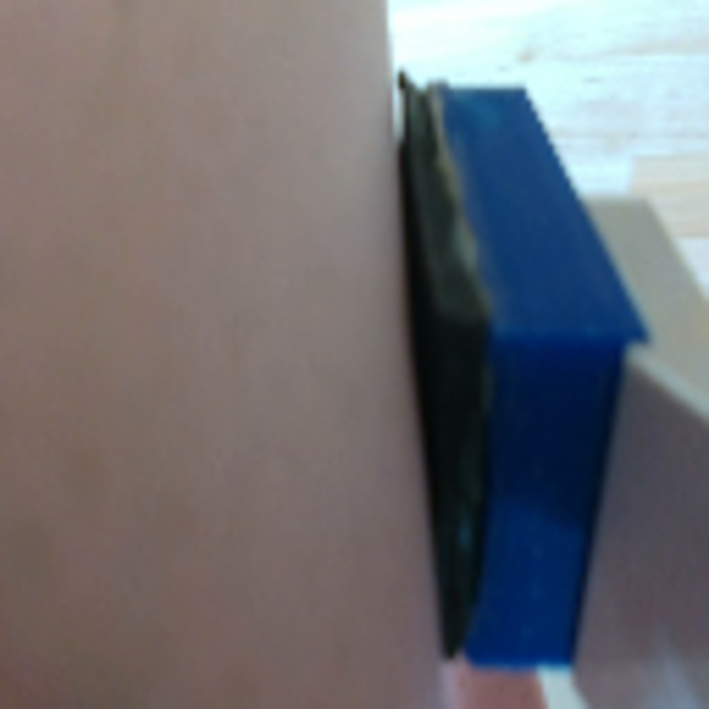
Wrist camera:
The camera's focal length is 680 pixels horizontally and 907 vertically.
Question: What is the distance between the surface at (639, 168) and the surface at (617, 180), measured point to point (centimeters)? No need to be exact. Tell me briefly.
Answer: Just about 1 cm.

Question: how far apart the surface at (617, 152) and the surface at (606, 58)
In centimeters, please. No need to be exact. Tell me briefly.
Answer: My estimate is 3 cm.

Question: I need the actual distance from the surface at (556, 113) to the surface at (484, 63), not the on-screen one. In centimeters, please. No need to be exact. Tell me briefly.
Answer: Roughly 4 cm.

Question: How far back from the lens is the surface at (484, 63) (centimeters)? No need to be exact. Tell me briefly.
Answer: I'd say 30 cm.

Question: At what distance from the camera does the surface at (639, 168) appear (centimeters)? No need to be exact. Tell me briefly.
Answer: Somewhere near 32 cm.

